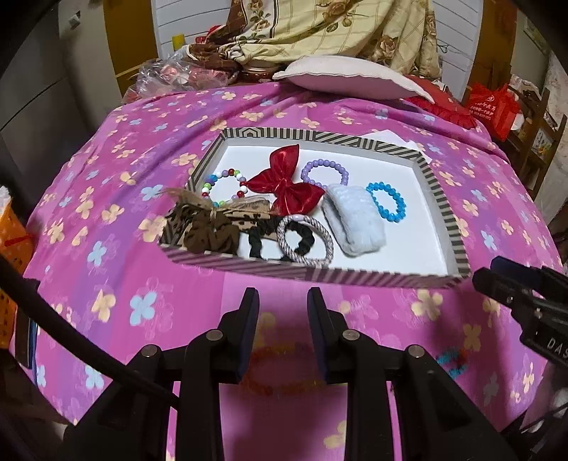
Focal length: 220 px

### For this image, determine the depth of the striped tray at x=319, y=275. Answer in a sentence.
From the viewpoint of this photo, the striped tray at x=319, y=275 is 19.2 centimetres away.

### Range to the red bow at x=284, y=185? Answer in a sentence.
The z-distance from the camera to the red bow at x=284, y=185 is 25.7 centimetres.

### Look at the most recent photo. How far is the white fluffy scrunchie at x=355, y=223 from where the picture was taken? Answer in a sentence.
The estimated depth of the white fluffy scrunchie at x=355, y=223 from the camera is 20.8 centimetres.

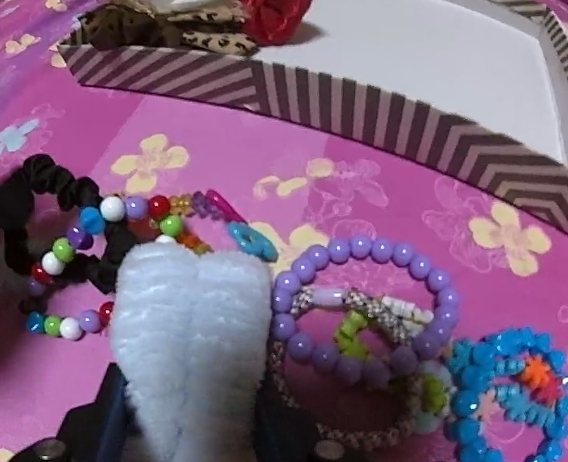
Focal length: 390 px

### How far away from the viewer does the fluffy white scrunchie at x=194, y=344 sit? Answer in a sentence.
The fluffy white scrunchie at x=194, y=344 lies at roughly 10.3 centimetres from the camera.

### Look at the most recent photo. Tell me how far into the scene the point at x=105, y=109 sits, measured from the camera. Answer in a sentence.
Relative to the camera, the point at x=105, y=109 sits at a depth of 22.1 centimetres.

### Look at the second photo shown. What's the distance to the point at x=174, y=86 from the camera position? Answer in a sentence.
The distance from the camera to the point at x=174, y=86 is 20.9 centimetres.

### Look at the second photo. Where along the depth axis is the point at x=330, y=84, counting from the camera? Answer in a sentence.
The point at x=330, y=84 sits 16.6 centimetres from the camera.

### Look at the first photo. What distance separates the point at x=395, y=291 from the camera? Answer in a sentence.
The estimated depth of the point at x=395, y=291 from the camera is 20.4 centimetres.

